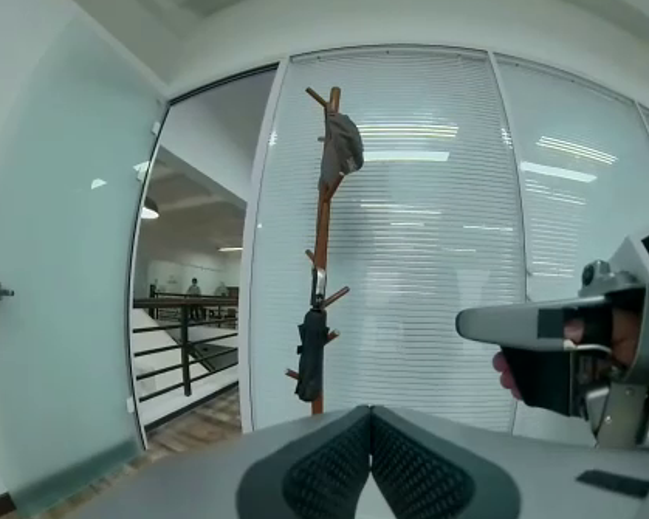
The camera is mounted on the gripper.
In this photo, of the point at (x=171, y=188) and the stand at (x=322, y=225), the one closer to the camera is the stand at (x=322, y=225).
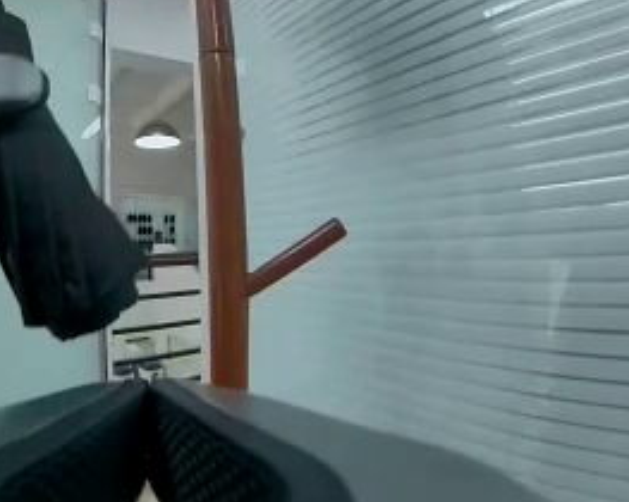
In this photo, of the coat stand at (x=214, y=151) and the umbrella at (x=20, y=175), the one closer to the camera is the umbrella.
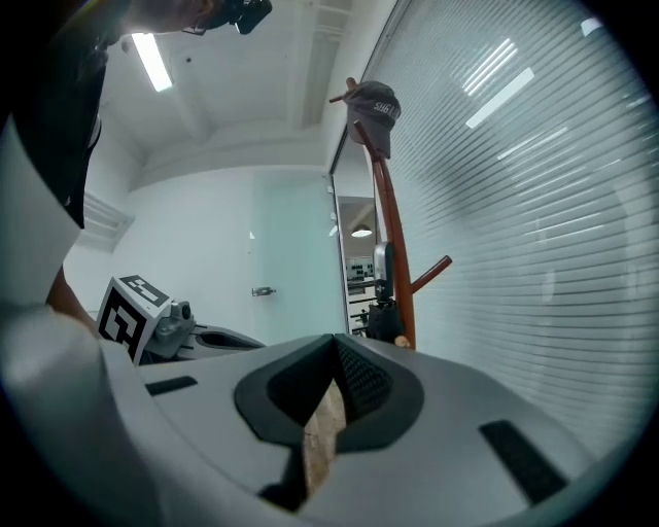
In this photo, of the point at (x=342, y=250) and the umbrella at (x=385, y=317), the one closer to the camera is the umbrella at (x=385, y=317).
